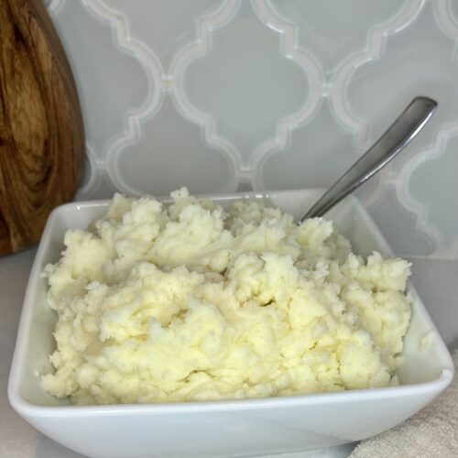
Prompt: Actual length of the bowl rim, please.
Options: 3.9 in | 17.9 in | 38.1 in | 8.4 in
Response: 8.4 in

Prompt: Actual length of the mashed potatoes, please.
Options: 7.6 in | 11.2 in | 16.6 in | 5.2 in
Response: 7.6 in

